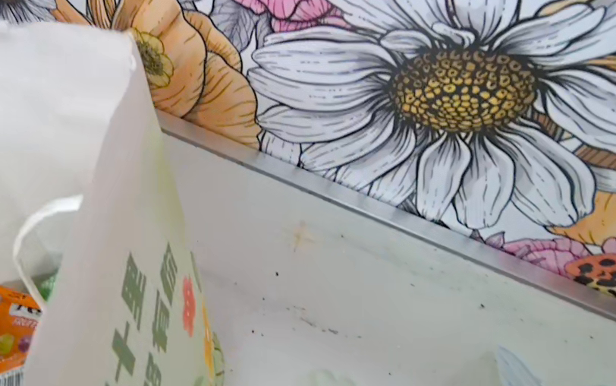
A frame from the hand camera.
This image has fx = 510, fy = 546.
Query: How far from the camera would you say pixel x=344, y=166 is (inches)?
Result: 21.7 in.
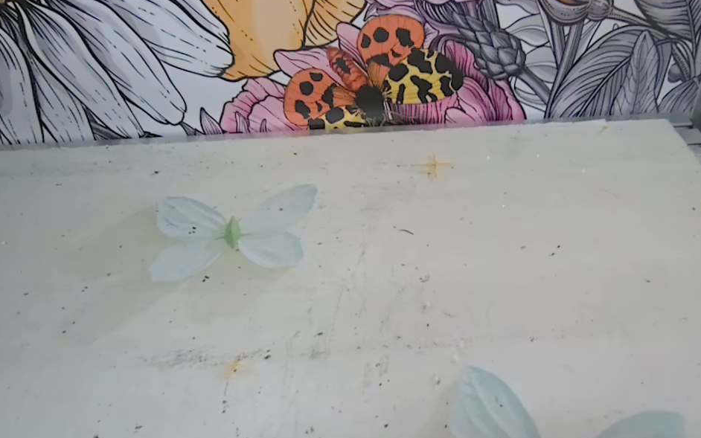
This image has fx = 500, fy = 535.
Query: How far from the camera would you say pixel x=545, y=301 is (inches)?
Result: 10.1 in.
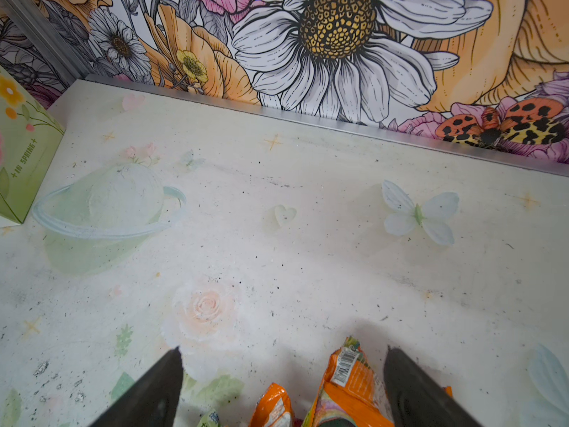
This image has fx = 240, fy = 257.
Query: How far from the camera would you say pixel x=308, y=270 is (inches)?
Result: 12.4 in.
